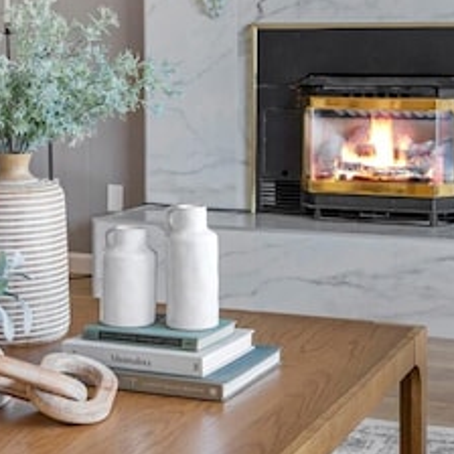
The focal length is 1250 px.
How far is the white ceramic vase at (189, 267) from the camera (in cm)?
202.9
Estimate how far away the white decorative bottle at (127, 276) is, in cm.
205.5
